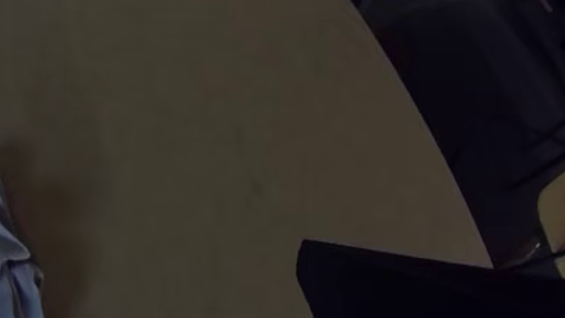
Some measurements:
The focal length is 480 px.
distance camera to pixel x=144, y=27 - 0.32 m
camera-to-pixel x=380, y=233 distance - 0.31 m
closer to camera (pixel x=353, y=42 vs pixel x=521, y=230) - pixel x=353, y=42
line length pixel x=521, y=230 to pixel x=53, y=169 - 1.51 m
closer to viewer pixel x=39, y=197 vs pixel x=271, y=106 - pixel x=39, y=197
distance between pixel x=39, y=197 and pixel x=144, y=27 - 0.14 m
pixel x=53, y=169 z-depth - 0.26 m
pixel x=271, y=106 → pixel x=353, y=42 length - 0.09 m
